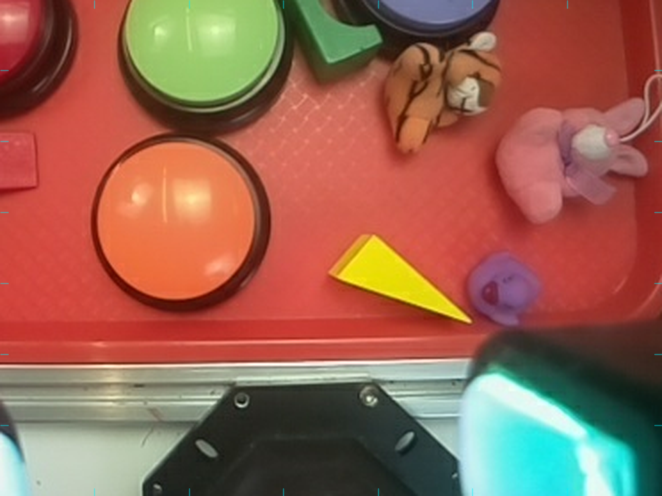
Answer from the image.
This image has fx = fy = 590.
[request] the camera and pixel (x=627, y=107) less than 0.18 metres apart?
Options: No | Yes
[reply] No
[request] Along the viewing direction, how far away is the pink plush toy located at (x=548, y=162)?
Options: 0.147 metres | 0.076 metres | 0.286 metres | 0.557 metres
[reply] 0.286 metres
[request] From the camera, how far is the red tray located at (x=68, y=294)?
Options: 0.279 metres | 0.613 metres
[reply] 0.279 metres
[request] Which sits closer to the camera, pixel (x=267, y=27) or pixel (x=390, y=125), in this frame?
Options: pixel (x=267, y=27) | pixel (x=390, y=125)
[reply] pixel (x=267, y=27)
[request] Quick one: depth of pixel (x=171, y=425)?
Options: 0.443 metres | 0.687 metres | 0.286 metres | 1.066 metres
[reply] 0.286 metres
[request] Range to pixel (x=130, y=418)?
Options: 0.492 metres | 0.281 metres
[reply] 0.281 metres
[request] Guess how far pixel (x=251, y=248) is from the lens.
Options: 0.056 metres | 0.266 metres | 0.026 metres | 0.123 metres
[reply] 0.266 metres
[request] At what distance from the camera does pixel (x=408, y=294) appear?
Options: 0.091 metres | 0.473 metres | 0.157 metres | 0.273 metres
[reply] 0.273 metres
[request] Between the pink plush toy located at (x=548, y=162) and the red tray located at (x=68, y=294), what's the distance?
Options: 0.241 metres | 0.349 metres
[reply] 0.241 metres
